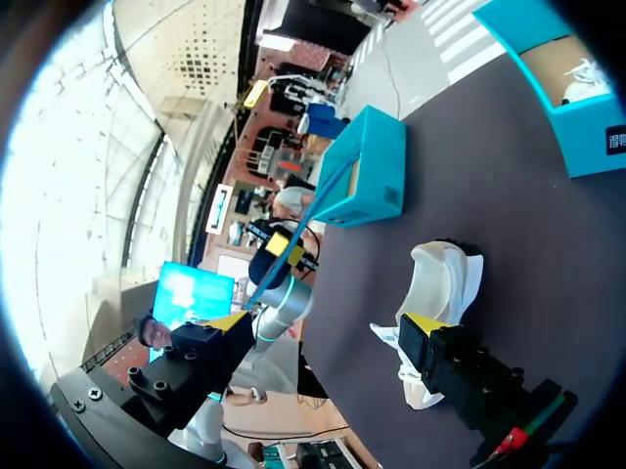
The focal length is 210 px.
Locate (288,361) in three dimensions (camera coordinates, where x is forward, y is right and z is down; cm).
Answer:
(96.1, -20.8, 64.9)

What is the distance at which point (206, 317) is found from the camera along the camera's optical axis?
4.255 feet

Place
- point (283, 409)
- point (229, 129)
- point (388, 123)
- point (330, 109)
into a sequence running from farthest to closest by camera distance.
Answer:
point (229, 129) > point (330, 109) > point (283, 409) > point (388, 123)

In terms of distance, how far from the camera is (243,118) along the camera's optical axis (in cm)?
590.3

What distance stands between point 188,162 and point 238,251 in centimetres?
332.4

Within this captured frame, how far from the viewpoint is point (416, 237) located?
1.421 feet

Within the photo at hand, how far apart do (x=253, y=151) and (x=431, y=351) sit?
7298mm

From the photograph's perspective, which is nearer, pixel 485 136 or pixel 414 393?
pixel 414 393

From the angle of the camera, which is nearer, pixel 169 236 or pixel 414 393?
pixel 414 393

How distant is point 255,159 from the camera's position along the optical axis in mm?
6336

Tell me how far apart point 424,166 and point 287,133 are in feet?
22.767

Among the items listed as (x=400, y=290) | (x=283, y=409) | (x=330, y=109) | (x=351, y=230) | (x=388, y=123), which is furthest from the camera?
(x=330, y=109)

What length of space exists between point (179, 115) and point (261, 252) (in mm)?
6910

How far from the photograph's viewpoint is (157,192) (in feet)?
14.532

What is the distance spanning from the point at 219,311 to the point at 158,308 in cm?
52.5

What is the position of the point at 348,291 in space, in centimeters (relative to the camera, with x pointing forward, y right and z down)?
(67.5, 7.4, 17.2)

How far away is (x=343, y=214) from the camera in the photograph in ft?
2.009

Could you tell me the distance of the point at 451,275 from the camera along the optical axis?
9.24 inches

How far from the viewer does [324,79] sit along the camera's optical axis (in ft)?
14.551

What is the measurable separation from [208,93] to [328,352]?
732.4 cm

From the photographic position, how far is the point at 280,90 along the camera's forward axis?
438.2 centimetres

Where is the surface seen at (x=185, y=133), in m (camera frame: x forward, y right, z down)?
(4.557, -4.311, -3.273)

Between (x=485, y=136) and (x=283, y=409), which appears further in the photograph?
(x=283, y=409)
